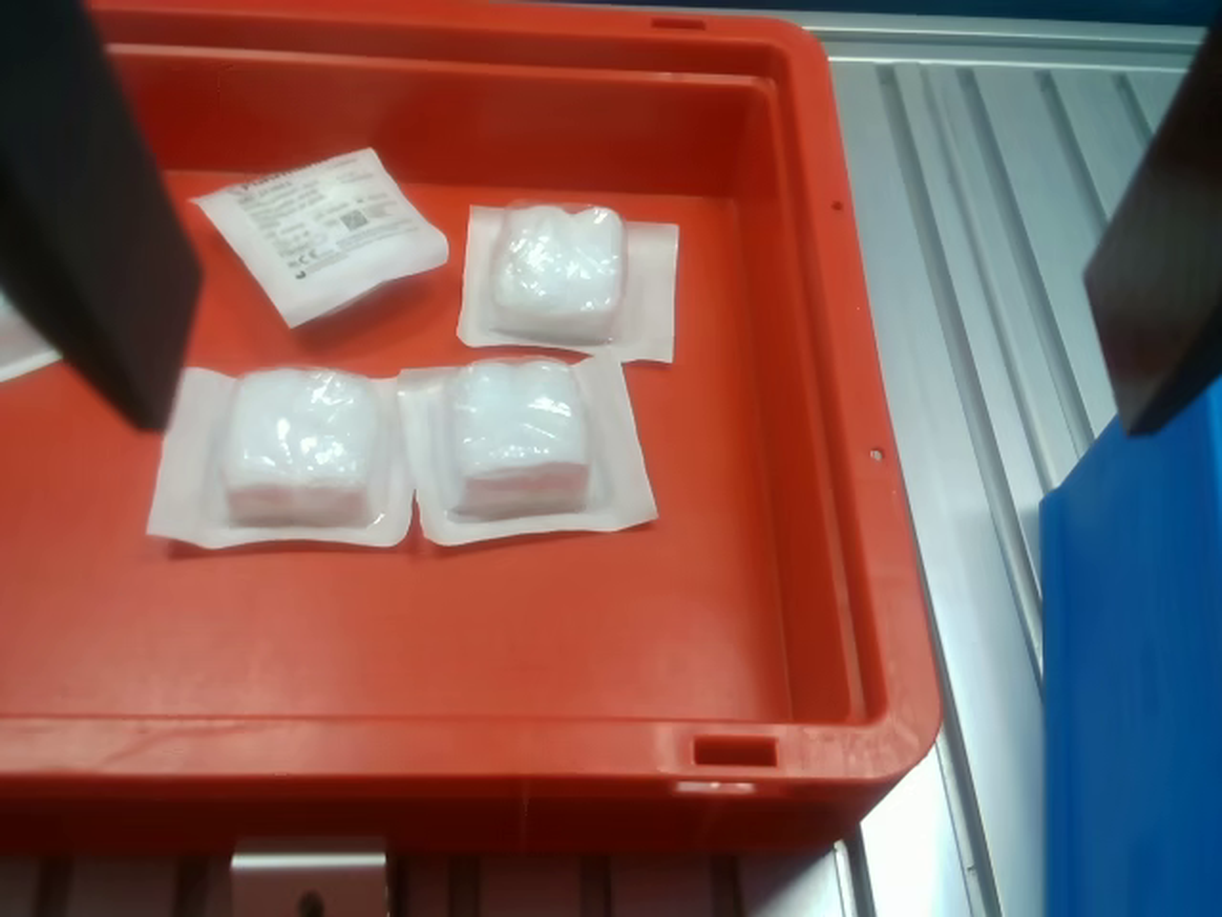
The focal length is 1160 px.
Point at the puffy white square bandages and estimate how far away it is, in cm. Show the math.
Location: (512, 436)
Edges: (520, 363), (520, 514)
Size in pixels = 514 - 363 = 151 px
True size ≈ 5.4 cm
Depth = focal length × true size / size in pixels = 1160 × 5.4 / 151 = 41.5 cm
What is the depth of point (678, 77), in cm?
45.8
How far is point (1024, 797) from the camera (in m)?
0.379
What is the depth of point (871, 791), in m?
0.305
